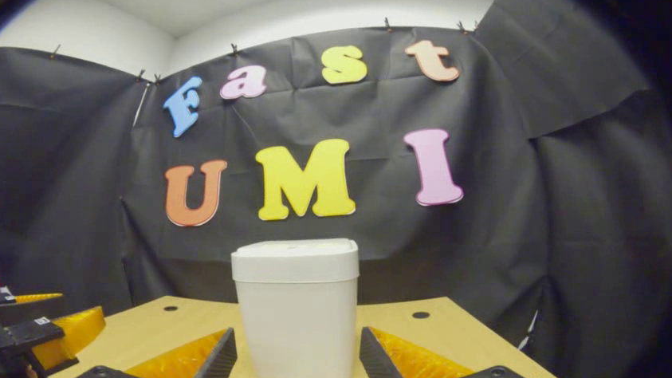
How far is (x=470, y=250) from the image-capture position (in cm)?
78.3

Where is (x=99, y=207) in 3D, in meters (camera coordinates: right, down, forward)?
(-1.005, 0.048, 0.737)

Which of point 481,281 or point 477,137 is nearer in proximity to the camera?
point 481,281

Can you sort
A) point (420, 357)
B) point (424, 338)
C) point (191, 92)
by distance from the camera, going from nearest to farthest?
point (420, 357), point (424, 338), point (191, 92)

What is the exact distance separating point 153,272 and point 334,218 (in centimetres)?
86.8

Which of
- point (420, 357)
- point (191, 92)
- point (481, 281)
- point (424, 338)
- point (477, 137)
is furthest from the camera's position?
point (191, 92)

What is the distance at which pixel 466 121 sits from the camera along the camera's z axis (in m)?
0.826

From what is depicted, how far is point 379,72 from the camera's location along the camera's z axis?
966mm

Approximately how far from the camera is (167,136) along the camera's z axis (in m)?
1.027

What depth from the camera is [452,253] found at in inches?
31.23

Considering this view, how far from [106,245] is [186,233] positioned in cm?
41.6

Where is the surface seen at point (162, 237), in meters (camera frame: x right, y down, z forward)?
(-0.747, 0.218, 0.896)

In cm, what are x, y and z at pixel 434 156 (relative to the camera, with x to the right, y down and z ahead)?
(34.4, -13.4, 83.7)

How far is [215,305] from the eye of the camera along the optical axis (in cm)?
77.6

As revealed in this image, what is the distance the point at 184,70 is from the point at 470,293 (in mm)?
1828

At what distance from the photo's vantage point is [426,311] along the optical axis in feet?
2.245

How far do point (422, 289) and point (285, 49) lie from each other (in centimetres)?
131.8

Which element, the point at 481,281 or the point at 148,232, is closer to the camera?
the point at 481,281

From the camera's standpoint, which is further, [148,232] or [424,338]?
[148,232]

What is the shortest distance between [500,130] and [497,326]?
0.829 meters

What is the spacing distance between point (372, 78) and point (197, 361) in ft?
3.611

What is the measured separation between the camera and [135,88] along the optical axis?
0.994 meters

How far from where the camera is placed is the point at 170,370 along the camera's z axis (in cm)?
6.9
